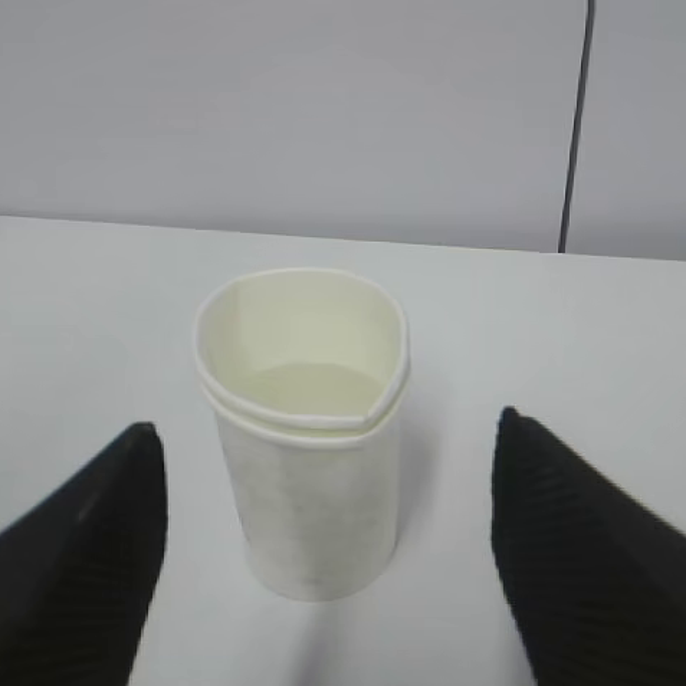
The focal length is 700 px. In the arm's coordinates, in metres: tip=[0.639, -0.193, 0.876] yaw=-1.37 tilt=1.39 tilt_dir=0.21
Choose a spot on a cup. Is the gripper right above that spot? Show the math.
Cup: pixel (304, 475)
Going straight down, the gripper lands: below the image
Gap right in the image ≈ -0.008 m
Gap up in the image ≈ 0.049 m
Image right, in the arm's axes = (cos(yaw), sin(yaw)) = (cos(-1.37), sin(-1.37)) = (0.199, -0.980)
Image up, in the arm's axes = (-sin(yaw), cos(yaw)) = (0.980, 0.199)
Move = gap right × image right + gap up × image up = -0.008 × (0.199, -0.980) + 0.049 × (0.980, 0.199) = (0.046, 0.018) m
Target = tip + move = (0.639, -0.193) + (0.046, 0.018) = (0.685, -0.175) m
Length of the move = √(0.046² + 0.018²) = 0.049 m
Lined up (within 0.02 m)? 0.049 ≥ 0.02, so no
